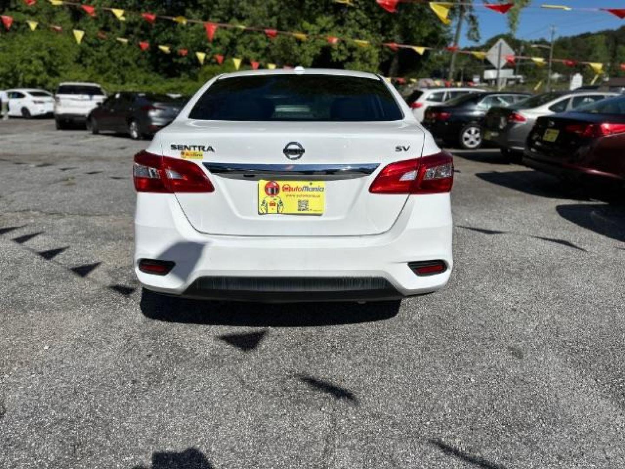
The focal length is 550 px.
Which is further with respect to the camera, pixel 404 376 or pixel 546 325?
pixel 546 325

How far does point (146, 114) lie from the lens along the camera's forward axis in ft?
50.9

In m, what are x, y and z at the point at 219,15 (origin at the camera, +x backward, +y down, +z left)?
(-37.25, -14.76, 6.25)

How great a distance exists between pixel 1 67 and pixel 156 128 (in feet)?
73.0

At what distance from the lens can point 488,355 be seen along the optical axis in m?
3.08

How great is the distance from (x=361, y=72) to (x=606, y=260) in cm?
268

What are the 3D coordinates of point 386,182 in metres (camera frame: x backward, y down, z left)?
(-2.79, -0.26, -0.37)

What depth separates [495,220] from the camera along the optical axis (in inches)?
245

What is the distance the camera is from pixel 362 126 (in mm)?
3025

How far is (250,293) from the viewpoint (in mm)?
2816

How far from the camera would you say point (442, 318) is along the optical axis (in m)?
3.56

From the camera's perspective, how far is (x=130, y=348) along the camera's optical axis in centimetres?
311

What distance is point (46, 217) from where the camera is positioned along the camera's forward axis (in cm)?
601

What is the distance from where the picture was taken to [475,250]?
16.4 feet

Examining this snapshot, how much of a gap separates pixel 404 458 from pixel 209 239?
1375mm

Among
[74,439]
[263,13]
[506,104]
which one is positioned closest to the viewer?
[74,439]

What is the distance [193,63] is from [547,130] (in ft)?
118

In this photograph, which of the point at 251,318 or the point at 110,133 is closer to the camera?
the point at 251,318

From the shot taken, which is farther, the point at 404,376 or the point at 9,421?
the point at 404,376

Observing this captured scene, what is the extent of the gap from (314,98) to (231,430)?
2176mm

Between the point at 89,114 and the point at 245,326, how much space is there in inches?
663

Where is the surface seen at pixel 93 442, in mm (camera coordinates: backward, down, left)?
(-2293, 862, 907)

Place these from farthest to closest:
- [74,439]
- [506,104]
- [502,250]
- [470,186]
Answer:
[506,104], [470,186], [502,250], [74,439]
